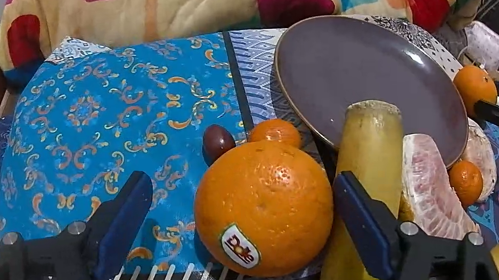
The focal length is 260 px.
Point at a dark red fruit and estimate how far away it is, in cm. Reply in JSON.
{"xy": [218, 140], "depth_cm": 15.9}
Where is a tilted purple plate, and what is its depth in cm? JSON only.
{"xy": [364, 82], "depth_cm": 22.1}
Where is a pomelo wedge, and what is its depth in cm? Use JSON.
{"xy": [432, 187], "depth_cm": 11.9}
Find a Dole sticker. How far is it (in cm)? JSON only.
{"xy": [240, 247], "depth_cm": 9.0}
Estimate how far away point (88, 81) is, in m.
0.199
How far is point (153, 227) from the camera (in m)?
0.131
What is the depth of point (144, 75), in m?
0.206
